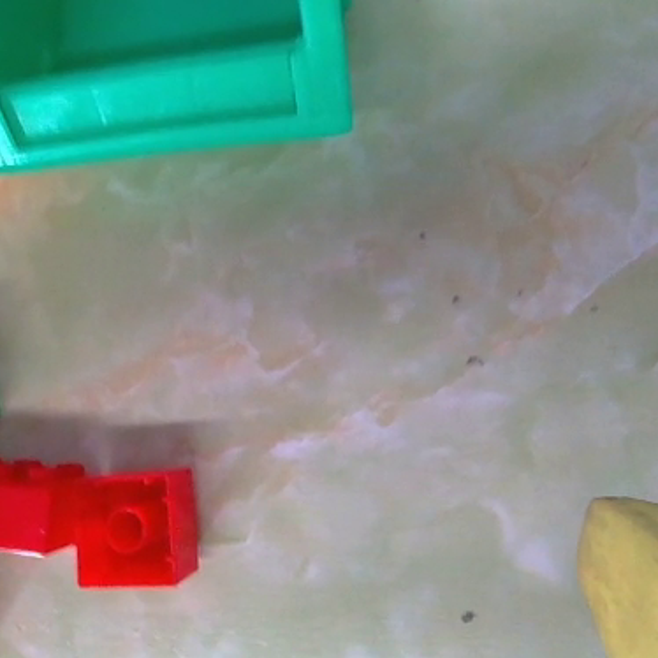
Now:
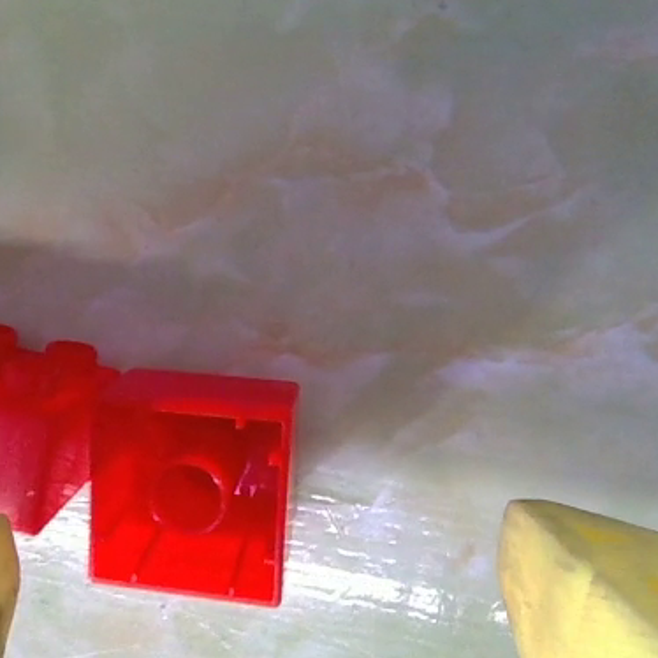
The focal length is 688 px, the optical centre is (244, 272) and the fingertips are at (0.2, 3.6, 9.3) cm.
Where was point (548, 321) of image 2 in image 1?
[322, 413]
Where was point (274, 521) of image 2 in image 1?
[169, 535]
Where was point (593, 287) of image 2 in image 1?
[341, 390]
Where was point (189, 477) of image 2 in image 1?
[125, 519]
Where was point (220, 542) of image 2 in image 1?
[145, 555]
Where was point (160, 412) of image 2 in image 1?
[107, 483]
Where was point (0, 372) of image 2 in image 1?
[29, 474]
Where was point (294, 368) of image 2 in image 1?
[192, 462]
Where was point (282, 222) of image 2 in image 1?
[177, 380]
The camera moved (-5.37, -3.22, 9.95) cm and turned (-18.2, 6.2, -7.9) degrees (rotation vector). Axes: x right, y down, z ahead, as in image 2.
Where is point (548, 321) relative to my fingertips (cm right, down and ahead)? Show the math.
Match in image 1: (322, 413)
Lens distortion: small
With the camera's turn undone = (322, 413) rotated by (18.2, -6.2, 7.9) degrees = (242, 197)
Disparity in x = 242 - 548 = -306 px
Pixels from centre = 242 - 244 = -2 px
Depth = (focal length * move right - pixels from centre * move ahead) / disparity = (688 * (-5.37) - (-2) * 9.95) / (-306) = (-3694.56 - (-19.9)) / (-306) = -3674.66 / (-306) = 12.0 cm
Right of the camera = (x - centre x) * depth / focal length = (548 - 244) * 12.0 / 688 = 5.3 cm
Down from the camera = (y - centre y) * depth / focal length = (321 - 272) * 12.0 / 688 = 0.9 cm
Offset = (right, down, depth) - fingertips = (5.3, 0.9, 12.0) - (0.2, 3.6, 9.3) = (5.1, -2.7, 2.7) cm
Between the fingers? no
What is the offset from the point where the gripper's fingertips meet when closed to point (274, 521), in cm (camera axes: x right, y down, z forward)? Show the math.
Match in image 1: (169, 535)
Lens distortion: small
With the camera's turn undone = (169, 535) rotated by (18.2, -6.2, 7.9) degrees = (80, 291)
Disparity in y = 291 - 521 = -230 px
Pixels from centre = 291 - 272 = 19 px
Depth = (focal length * move down - pixels from centre * move ahead) / disparity = (688 * (-3.22) - 19 * 9.95) / (-230) = (-2215.36 - 189.05) / (-230) = -2404.41 / (-230) = 10.5 cm
Right of the camera = (x - centre x) * depth / focal length = (274 - 244) * 10.5 / 688 = 0.5 cm
Down from the camera = (y - centre y) * depth / focal length = (521 - 272) * 10.5 / 688 = 3.8 cm
Offset = (right, down, depth) - fingertips = (0.5, 3.8, 10.5) - (0.2, 3.6, 9.3) = (0.3, 0.2, 1.2) cm
Between the fingers? maybe
